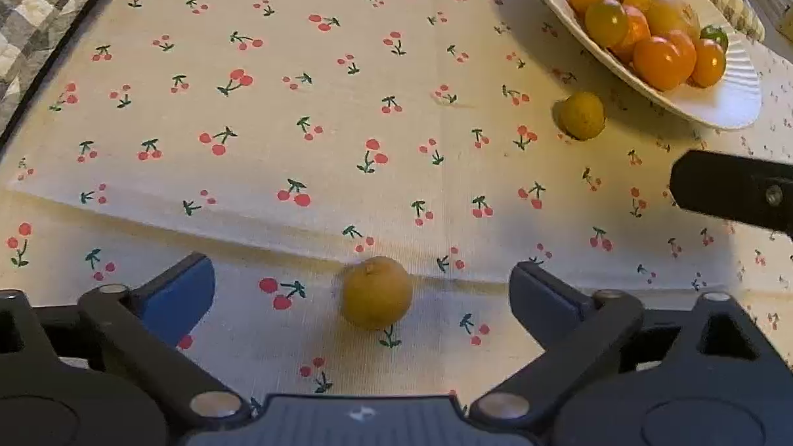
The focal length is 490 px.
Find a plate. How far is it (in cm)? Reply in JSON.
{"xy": [730, 105], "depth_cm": 26.8}
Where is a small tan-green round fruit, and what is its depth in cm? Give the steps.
Position in the image: (377, 289)
Endpoints: (376, 257), (376, 329)
Apparent size = 329 - 257 = 72 px
Real size: about 2.7 cm
Distance from the camera = focal length * real size / apparent size = 490 * 2.7 / 72 = 18.4 cm
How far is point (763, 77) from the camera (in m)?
0.387
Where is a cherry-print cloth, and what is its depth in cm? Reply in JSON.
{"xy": [315, 81], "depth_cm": 24.5}
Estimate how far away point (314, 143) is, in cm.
22.4
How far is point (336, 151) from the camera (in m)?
0.224
